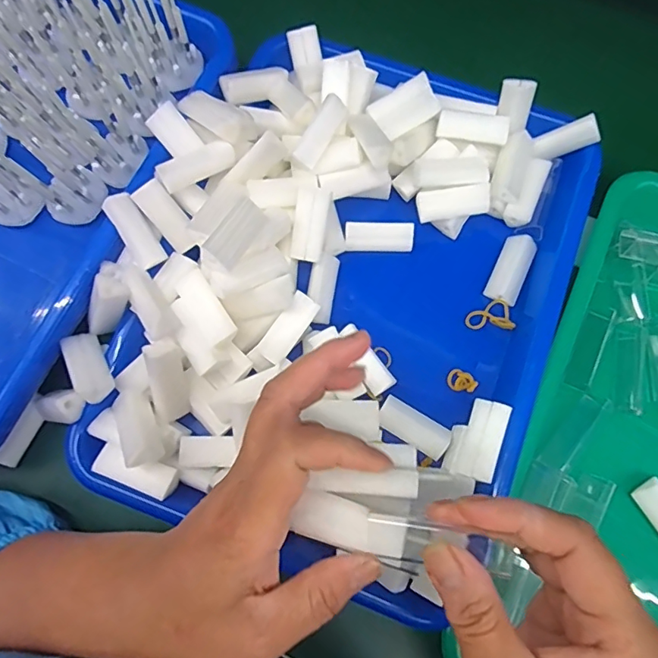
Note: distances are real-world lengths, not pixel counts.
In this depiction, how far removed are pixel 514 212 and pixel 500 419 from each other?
5.48 inches

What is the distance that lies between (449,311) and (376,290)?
0.051 m

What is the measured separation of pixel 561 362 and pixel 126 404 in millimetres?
259

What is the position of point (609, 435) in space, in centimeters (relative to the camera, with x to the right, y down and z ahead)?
(17.3, 6.6, 31.0)

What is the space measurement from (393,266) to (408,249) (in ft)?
0.050

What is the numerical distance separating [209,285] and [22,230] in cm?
14.5

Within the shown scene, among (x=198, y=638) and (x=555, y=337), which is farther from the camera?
(x=555, y=337)

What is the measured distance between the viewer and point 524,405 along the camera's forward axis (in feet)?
0.960

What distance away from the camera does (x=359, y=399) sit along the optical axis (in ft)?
1.004

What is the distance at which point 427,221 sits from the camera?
33.3 centimetres

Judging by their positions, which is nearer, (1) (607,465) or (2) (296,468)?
(2) (296,468)

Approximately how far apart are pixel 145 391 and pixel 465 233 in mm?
233

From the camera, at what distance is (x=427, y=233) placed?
0.347 m

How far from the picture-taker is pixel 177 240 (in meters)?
0.319

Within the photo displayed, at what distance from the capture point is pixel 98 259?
30.1cm

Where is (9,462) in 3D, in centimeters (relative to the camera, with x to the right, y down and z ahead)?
(-19.7, 8.3, 30.9)

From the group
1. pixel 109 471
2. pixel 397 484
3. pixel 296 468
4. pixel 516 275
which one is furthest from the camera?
pixel 516 275

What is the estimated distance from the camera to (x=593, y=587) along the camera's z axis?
0.167 meters

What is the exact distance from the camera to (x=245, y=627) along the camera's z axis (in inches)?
7.26

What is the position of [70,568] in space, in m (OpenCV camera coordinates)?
(-0.117, 0.109, 0.228)

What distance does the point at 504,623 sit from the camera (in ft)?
0.567

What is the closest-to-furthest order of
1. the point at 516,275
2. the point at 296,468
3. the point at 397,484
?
1. the point at 296,468
2. the point at 397,484
3. the point at 516,275

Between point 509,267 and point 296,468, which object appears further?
point 509,267
